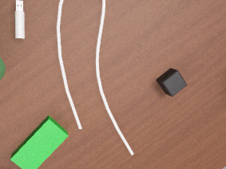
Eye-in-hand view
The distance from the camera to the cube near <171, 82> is 40.6 centimetres.
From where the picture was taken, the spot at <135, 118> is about 43.0 centimetres away.
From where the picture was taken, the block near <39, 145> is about 38.3 centimetres away.
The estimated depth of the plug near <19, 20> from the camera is 36.3 centimetres.
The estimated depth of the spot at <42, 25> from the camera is 38.2 centimetres.
